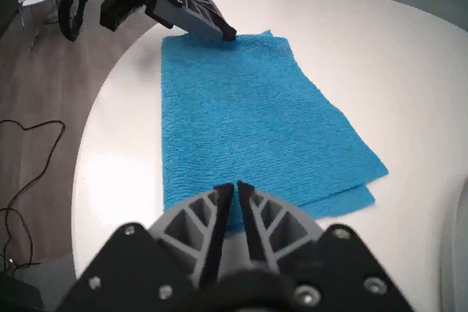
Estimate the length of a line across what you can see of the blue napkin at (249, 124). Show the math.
Real span: about 14.9 cm
Edge pixels: (162, 126), (349, 123)
Apparent span = sqrt((349 - 162)^2 + (126 - 123)^2) = 187 px
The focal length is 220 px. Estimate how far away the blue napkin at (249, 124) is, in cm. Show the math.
Distance = focal length * real span / apparent span = 220 * 14.9 / 187 = 17.5 cm
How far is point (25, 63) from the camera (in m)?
1.721
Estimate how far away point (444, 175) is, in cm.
14.4
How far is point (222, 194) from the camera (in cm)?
10.2
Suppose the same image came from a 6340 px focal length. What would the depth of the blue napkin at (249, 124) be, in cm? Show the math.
Distance = focal length * real span / apparent span = 6340 * 14.9 / 187 = 505.2 cm
